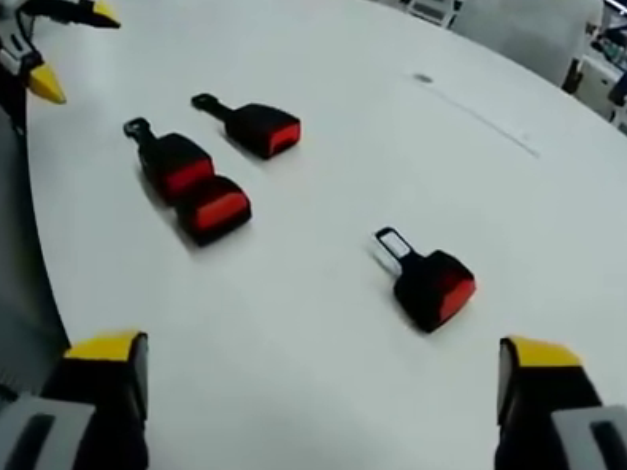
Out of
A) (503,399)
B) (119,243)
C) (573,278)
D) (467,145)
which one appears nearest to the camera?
(503,399)

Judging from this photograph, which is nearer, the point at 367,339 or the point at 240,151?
the point at 367,339

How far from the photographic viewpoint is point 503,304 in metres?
0.24

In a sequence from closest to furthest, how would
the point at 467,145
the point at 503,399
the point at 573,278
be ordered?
the point at 503,399, the point at 573,278, the point at 467,145

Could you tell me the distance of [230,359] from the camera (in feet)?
0.63

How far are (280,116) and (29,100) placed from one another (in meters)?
0.41

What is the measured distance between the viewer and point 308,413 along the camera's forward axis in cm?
17.7

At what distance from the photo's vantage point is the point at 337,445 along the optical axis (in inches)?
6.54

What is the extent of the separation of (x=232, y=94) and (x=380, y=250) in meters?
0.28

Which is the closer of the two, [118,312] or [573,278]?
[118,312]

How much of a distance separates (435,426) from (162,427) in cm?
16.1

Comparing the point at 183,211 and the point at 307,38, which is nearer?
the point at 183,211

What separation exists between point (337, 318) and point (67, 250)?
0.703ft

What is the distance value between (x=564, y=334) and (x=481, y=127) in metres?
0.33

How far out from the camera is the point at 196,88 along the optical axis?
401 mm

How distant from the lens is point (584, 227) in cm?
32.6

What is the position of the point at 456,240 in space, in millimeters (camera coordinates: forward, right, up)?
(282, 127, -7)

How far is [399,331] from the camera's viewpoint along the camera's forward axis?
22.0 centimetres

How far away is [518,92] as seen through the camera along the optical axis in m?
0.61

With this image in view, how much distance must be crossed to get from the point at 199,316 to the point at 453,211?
24.4 centimetres

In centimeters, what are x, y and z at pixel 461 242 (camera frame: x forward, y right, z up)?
(28.2, 13.2, -0.9)

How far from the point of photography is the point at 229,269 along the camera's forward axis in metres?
0.23

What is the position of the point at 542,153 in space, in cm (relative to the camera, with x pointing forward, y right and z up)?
(43.0, 36.1, 11.7)
